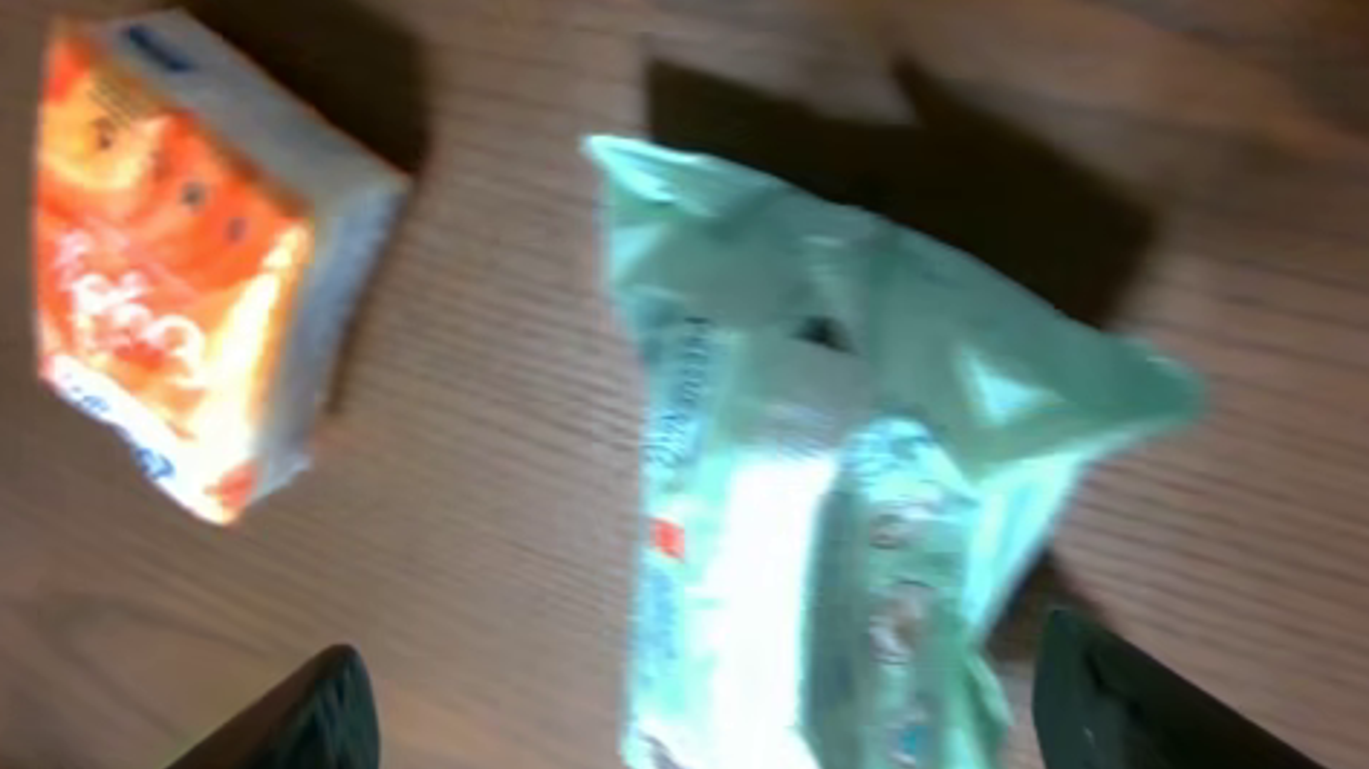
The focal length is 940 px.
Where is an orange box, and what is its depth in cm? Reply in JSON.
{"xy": [168, 255], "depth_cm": 13.8}
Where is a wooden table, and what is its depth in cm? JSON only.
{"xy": [498, 573], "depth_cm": 20.0}
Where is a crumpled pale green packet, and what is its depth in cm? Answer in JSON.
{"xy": [873, 573], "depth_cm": 11.4}
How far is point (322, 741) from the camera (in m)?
0.082
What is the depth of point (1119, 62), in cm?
11.4
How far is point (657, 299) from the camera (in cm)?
12.3
